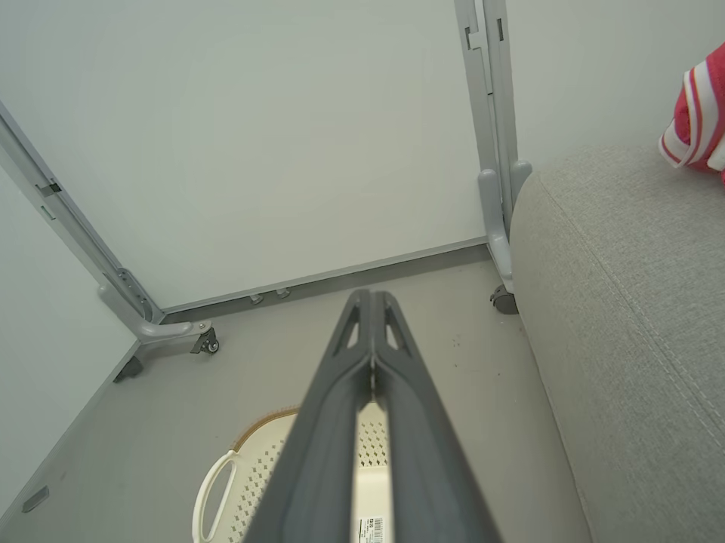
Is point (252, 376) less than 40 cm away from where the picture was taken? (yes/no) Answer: No.
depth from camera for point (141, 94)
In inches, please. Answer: Approximately 29.2 in.
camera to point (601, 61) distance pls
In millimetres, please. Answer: Approximately 654 mm.
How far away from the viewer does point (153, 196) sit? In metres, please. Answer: Approximately 0.871 m.
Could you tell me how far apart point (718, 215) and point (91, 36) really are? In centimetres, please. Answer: Approximately 98.5 cm.
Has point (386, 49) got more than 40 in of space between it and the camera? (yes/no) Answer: No.
